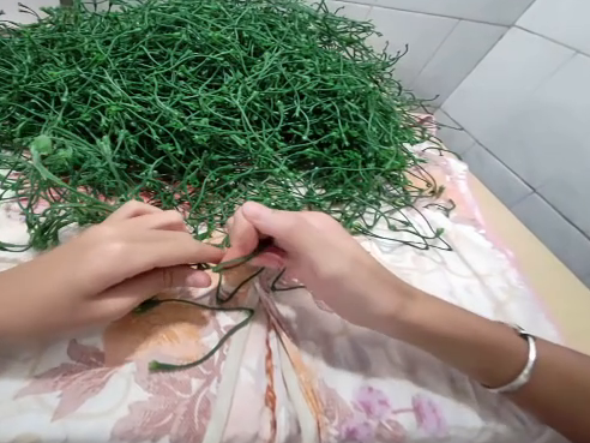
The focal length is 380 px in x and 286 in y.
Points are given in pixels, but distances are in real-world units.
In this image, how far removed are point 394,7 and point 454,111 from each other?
0.920 feet

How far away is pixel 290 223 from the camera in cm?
18.1

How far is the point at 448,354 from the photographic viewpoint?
22.2 centimetres

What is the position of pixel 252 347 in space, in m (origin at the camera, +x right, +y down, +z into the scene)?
(-0.027, 0.093, 0.230)

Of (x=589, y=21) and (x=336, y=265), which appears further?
(x=589, y=21)

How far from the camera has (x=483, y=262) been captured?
34.6 centimetres

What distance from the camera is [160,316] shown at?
8.77 inches

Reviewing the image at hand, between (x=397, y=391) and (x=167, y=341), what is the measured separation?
0.432 feet

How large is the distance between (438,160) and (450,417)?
302 millimetres

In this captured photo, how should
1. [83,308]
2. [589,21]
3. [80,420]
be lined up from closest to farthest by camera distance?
1. [83,308]
2. [80,420]
3. [589,21]

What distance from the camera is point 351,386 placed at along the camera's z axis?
0.770 ft

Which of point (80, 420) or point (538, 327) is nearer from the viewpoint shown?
point (80, 420)

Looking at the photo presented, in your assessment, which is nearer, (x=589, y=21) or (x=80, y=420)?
(x=80, y=420)

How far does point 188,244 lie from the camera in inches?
7.28

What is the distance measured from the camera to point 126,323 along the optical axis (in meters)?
0.21

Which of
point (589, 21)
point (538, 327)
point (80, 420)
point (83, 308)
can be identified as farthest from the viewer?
point (589, 21)

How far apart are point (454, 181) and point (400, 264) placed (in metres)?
0.17

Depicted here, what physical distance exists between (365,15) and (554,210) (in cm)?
45.7

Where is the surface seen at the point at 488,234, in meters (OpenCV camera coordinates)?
(0.158, 0.010, 0.378)

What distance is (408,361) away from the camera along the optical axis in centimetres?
26.0

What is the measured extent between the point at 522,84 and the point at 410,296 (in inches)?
23.84

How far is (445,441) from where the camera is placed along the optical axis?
251 millimetres

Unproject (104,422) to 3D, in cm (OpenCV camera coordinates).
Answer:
(-9.1, 12.5, 18.2)
